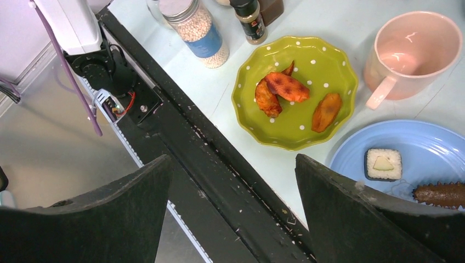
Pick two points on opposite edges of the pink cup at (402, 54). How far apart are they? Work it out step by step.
Physical size ≈ 8.8 cm
Edges: (380, 29), (428, 84)
Apparent size = √((428 - 380)² + (84 - 29)²) = 73 px
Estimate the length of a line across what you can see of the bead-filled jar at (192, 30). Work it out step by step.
Physical size ≈ 5.6 cm
Edges: (182, 39), (211, 16)
Apparent size = √((211 - 182)² + (39 - 16)²) = 37 px
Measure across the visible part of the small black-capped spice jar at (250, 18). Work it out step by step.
Physical size ≈ 3.4 cm
Edges: (241, 23), (260, 14)
Apparent size = √((260 - 241)² + (23 - 14)²) = 21 px
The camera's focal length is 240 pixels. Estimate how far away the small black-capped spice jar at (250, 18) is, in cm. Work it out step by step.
Depth = focal length · physical size / apparent size = 240 · 3.4 / 21 = 38.9 cm
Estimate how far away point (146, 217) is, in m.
0.10
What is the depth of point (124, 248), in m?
0.08
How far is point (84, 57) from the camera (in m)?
0.36
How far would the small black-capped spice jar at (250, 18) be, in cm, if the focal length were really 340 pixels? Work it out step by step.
Depth = focal length · physical size / apparent size = 340 · 3.4 / 21 = 55.0 cm
